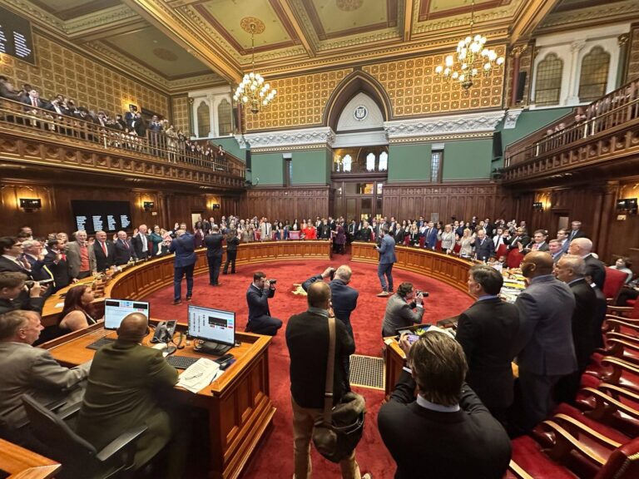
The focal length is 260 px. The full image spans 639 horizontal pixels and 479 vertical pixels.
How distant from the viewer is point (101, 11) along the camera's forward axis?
983cm

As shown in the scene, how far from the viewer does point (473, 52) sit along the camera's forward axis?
296 inches

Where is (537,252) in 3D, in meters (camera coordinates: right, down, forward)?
(1.86, 0.11, 2.23)

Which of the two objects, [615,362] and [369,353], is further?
[369,353]

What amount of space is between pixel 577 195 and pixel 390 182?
694 centimetres

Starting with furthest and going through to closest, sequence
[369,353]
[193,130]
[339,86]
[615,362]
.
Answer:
[193,130]
[339,86]
[369,353]
[615,362]

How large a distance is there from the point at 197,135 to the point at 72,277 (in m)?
13.2

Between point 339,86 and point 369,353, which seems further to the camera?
point 339,86

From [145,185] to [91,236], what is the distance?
97.3 inches

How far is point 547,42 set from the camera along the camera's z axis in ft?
35.4

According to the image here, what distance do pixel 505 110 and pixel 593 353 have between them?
38.3ft

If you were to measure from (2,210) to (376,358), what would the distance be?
9471 millimetres

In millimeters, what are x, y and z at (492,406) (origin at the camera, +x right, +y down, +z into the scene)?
(1213, 1172, 1843)

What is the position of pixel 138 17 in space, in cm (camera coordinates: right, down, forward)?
(-656, -807, 951)

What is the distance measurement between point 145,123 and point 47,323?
10953 millimetres

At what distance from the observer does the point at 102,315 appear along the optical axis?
12.9 ft

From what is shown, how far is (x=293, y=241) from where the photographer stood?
36.5 ft

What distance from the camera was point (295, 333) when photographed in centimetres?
177

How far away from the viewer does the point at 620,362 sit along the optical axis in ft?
7.07

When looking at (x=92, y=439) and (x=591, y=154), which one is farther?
(x=591, y=154)

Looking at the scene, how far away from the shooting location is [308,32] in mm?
11039

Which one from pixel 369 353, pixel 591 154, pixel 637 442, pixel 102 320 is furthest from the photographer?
pixel 591 154

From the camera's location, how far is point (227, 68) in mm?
12711
